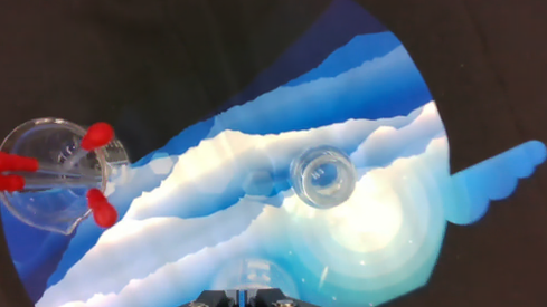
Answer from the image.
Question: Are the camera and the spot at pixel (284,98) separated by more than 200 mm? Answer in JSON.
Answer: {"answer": true}

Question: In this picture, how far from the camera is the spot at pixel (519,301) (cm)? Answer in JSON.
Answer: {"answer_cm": 42.5}

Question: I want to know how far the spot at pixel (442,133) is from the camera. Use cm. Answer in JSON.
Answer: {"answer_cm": 41.7}

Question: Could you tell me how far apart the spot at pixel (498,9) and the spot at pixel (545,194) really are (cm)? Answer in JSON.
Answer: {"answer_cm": 15.4}

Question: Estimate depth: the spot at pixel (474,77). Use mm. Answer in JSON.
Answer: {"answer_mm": 416}

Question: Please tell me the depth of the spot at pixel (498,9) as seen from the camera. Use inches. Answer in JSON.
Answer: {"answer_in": 16.3}

